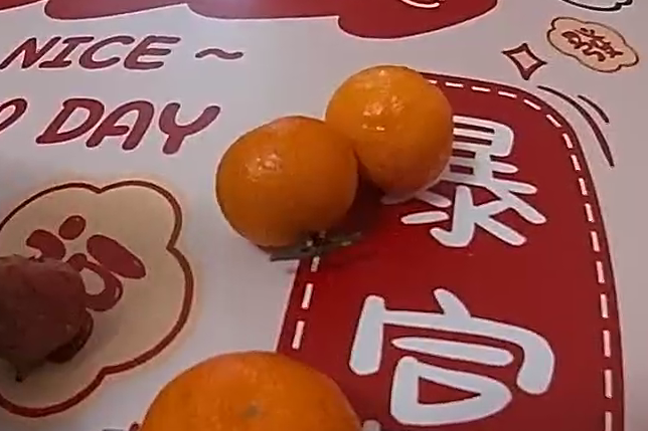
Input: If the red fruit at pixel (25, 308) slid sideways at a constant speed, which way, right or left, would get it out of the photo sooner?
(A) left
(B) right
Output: (A)
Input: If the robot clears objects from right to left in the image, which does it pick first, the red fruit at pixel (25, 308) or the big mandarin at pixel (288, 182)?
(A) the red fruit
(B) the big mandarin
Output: (B)
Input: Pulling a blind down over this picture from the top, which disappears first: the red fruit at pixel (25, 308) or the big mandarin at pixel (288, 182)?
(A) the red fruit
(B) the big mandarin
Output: (B)
